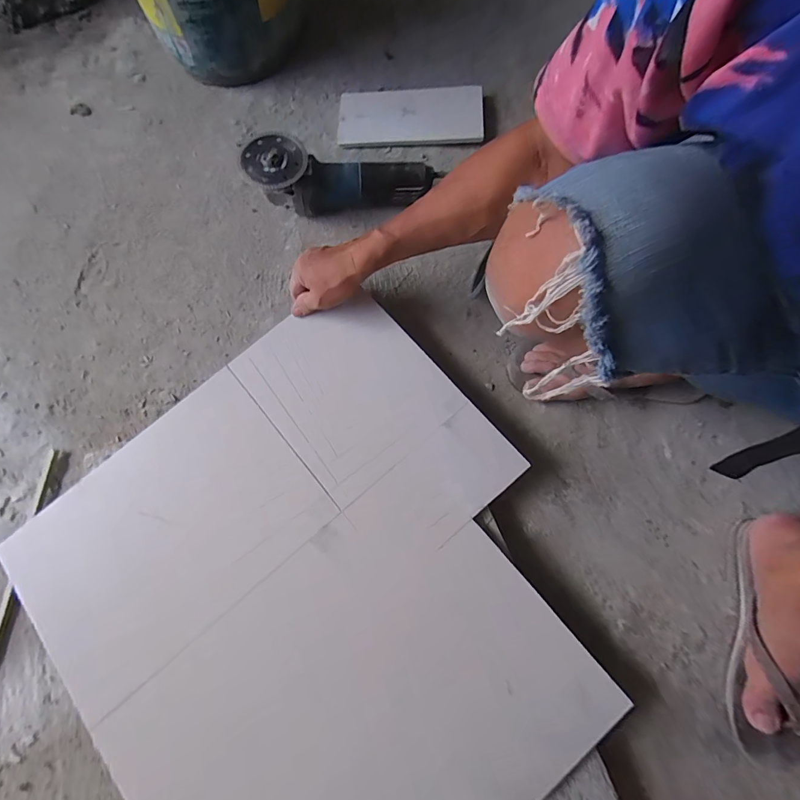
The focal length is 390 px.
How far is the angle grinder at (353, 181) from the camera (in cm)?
60.3
